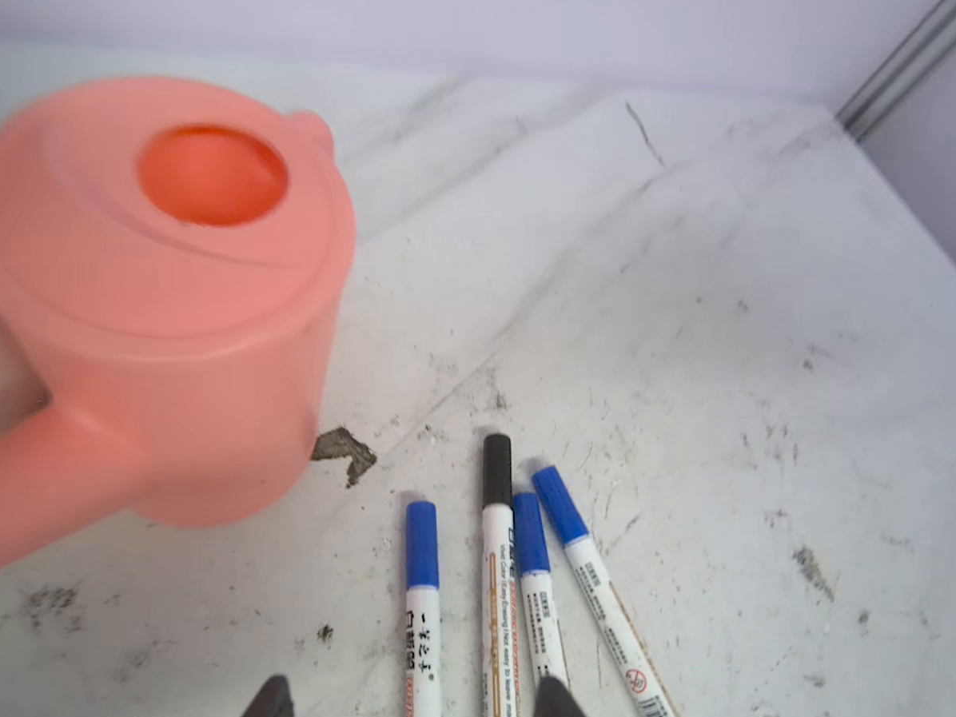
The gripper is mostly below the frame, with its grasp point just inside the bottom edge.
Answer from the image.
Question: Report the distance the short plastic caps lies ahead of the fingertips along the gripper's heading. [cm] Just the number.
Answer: 11.8

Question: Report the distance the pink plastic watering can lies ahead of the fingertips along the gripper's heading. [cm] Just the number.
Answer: 6.0

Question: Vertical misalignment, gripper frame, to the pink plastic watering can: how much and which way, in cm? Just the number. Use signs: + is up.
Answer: 5.1

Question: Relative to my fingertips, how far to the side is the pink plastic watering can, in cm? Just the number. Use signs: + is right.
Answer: -5.7

